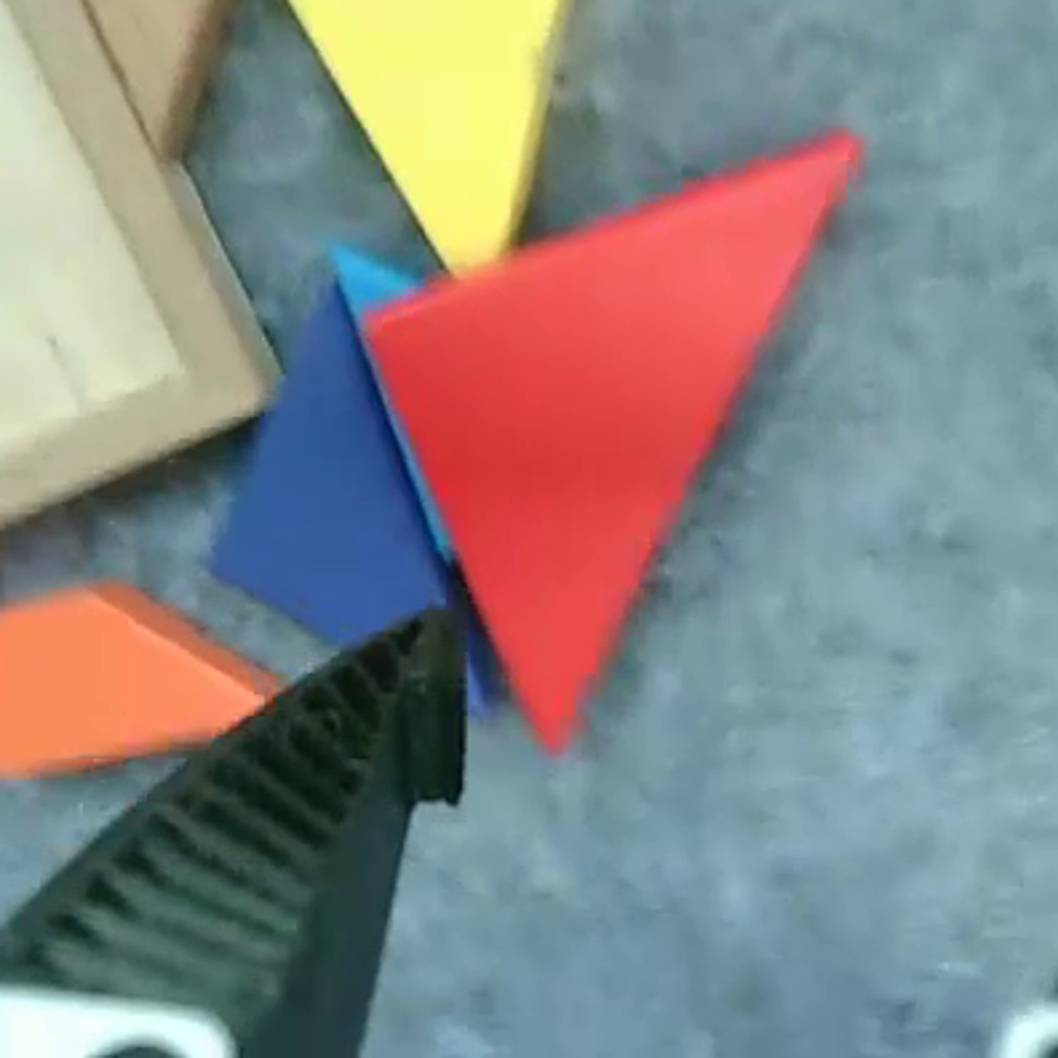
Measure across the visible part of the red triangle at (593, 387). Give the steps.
Real span ≈ 4.2 cm
Opposite edges: (412, 297), (706, 444)
Span in the image = √((706 − 412)² + (444 − 297)²) = 329 px
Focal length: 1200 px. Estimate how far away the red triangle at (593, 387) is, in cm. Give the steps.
Depth = focal length × real span / span in the image = 1200 × 4.2 / 329 = 15.3 cm
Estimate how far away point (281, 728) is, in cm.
10.2
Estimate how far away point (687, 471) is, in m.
0.154
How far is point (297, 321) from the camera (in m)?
0.175
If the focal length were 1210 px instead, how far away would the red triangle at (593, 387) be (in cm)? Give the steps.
Depth = focal length × real span / span in the image = 1210 × 4.2 / 329 = 15.4 cm
